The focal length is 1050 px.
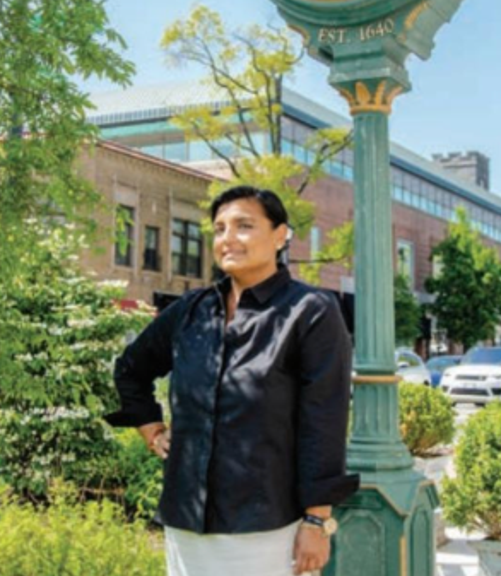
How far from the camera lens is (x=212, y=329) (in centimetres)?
336

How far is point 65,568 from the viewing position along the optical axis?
4.97 metres

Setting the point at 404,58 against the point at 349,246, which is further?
the point at 349,246

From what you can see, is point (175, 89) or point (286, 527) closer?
point (286, 527)

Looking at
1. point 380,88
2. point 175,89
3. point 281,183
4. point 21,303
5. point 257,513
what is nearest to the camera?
point 257,513

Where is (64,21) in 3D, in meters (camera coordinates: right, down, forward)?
(-0.79, -1.13, 4.41)

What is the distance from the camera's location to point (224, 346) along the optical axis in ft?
10.7

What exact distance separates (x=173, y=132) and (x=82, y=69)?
40.5 metres

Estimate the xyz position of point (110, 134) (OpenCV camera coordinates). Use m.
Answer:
(-6.32, -6.93, 47.00)

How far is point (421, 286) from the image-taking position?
58383mm

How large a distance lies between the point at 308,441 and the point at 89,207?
200 centimetres

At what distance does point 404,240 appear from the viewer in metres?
56.5

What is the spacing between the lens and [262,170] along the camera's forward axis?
2851 centimetres

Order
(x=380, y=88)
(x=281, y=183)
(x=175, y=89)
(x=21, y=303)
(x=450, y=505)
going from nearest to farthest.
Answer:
1. (x=380, y=88)
2. (x=450, y=505)
3. (x=21, y=303)
4. (x=281, y=183)
5. (x=175, y=89)

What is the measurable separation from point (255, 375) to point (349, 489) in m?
0.43

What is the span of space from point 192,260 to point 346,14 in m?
33.9

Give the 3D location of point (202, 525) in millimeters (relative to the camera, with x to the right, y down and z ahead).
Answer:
(-140, 692, 3119)

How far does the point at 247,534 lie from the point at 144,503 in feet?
16.5

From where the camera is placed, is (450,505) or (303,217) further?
(303,217)

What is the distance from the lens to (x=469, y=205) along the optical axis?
7061cm

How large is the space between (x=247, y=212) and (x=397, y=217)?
52.2 m

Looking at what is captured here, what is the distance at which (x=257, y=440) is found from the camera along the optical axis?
3102 mm

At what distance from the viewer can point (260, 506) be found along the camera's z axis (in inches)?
121
